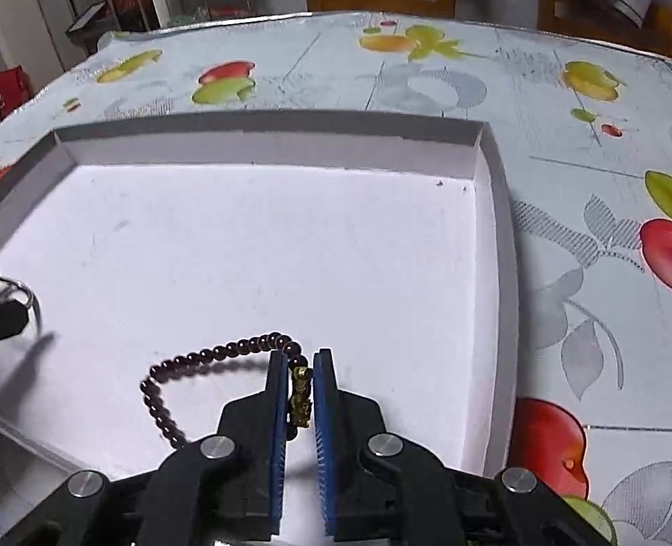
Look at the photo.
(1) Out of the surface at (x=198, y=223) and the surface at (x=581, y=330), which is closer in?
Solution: Looks like the surface at (x=581, y=330).
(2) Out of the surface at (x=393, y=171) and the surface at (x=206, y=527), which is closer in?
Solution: Looks like the surface at (x=206, y=527).
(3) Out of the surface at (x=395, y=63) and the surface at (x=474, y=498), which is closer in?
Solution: Looks like the surface at (x=474, y=498).
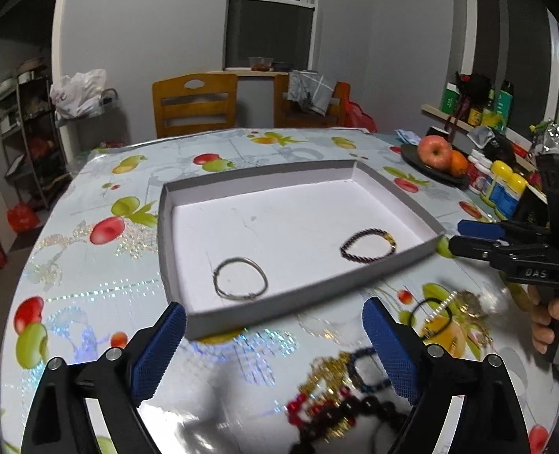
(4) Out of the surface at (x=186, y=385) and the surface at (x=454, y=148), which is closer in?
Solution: Looks like the surface at (x=186, y=385).
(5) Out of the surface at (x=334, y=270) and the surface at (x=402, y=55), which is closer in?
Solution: Looks like the surface at (x=334, y=270).
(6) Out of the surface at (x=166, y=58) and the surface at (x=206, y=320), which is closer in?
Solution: Looks like the surface at (x=206, y=320).
